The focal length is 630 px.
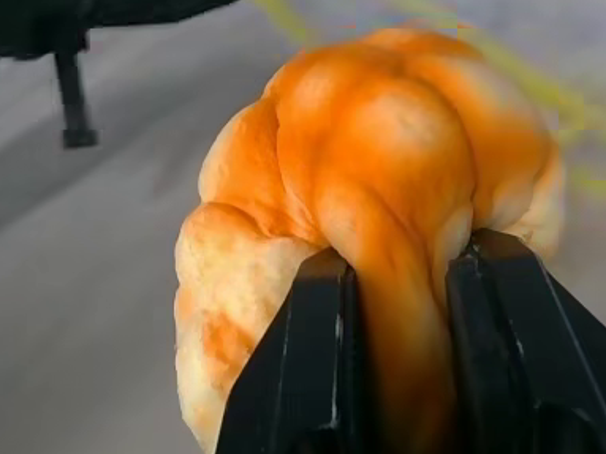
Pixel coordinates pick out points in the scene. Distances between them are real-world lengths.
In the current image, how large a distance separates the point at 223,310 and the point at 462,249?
37 mm

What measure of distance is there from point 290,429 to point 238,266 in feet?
0.12

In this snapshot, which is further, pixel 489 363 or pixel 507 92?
pixel 507 92

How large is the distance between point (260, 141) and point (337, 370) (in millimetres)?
50

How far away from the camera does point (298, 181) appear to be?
0.10m

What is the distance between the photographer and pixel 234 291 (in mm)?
94

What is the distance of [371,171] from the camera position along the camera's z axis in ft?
0.28

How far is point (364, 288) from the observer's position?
7.9 cm

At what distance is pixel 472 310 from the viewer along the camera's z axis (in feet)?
0.23

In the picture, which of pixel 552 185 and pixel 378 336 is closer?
pixel 378 336

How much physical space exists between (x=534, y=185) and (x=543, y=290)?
0.103 feet

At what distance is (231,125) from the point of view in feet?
0.36

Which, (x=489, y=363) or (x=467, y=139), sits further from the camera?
(x=467, y=139)

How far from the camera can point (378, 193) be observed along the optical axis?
3.29 inches

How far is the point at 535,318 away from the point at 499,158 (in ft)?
0.10

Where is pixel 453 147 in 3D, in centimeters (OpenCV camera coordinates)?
(2.1, -1.1, 8.6)

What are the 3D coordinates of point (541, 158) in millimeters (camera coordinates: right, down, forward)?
(38, -11, 96)

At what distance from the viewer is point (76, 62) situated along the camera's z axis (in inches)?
10.22

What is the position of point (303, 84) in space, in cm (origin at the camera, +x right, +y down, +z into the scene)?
(0.0, -2.4, 10.2)

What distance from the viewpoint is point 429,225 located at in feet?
0.27
